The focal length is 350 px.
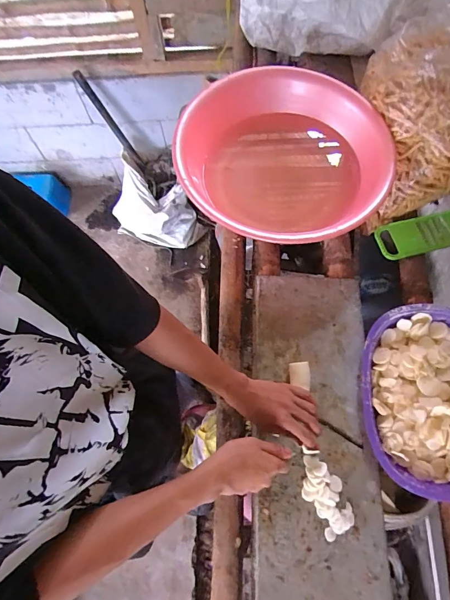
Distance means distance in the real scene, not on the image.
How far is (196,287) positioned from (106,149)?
0.756 meters

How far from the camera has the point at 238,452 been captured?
483 mm

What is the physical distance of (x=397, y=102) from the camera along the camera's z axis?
67.1 cm

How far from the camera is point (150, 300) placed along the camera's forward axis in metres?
0.451

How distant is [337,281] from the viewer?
27.18 inches

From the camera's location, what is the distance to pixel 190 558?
4.207ft

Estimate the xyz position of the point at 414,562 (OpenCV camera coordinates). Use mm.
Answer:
(666, 922, 1188)

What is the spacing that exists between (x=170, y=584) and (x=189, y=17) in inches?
78.32

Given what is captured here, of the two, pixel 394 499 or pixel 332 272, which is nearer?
pixel 332 272

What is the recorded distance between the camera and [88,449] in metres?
0.361

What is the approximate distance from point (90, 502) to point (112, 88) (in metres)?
1.457

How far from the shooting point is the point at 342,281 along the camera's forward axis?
2.288 ft

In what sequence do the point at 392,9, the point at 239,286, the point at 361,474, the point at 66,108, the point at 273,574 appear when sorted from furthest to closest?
the point at 66,108 > the point at 392,9 > the point at 239,286 > the point at 361,474 > the point at 273,574

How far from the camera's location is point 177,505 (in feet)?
1.372

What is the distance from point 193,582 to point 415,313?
128.9cm

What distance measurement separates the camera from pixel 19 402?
260mm

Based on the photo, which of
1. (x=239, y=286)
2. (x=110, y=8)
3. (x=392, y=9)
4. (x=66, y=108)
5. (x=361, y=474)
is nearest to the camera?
(x=361, y=474)

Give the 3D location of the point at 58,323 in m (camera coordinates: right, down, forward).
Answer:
(-0.156, 0.022, 0.327)

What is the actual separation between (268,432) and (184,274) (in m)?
1.128

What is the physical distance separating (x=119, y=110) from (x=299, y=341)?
1.306 metres

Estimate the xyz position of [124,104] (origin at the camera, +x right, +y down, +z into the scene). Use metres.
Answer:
(-0.399, -0.782, 1.411)

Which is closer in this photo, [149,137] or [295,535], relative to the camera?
[295,535]

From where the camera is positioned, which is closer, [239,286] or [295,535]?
[295,535]
